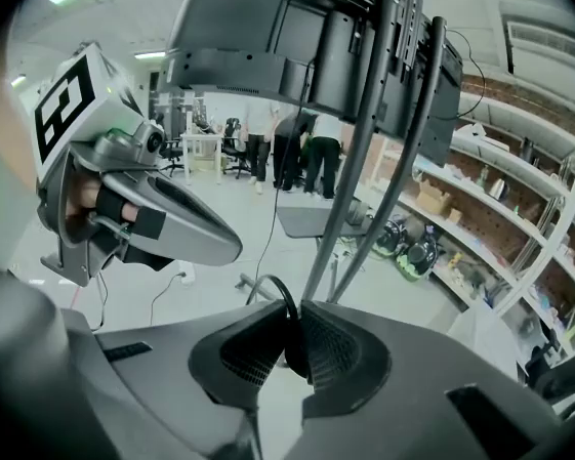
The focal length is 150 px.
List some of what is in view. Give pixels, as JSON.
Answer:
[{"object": "black cable", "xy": [288, 297]}]

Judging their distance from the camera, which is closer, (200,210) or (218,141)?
(200,210)

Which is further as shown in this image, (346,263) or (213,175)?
(213,175)

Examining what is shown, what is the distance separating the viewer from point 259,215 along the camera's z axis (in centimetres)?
177.7

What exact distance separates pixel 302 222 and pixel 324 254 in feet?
0.47

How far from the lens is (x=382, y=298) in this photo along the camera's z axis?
1075mm

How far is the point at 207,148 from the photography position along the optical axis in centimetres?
260.7

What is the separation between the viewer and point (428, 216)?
47.94 inches

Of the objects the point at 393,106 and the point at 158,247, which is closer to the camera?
the point at 158,247

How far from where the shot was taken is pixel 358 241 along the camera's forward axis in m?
1.57

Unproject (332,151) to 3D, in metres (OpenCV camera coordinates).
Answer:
(0.616, -1.091, 1.947)

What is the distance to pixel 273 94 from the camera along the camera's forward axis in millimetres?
318

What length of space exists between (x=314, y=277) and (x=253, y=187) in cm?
208.7

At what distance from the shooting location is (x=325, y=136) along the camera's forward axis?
1.85 m

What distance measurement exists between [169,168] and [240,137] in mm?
1440

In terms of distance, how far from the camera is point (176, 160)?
244.1 centimetres

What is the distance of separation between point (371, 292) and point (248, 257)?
103.5 cm

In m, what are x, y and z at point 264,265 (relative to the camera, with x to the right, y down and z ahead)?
(-0.176, 0.279, 1.196)
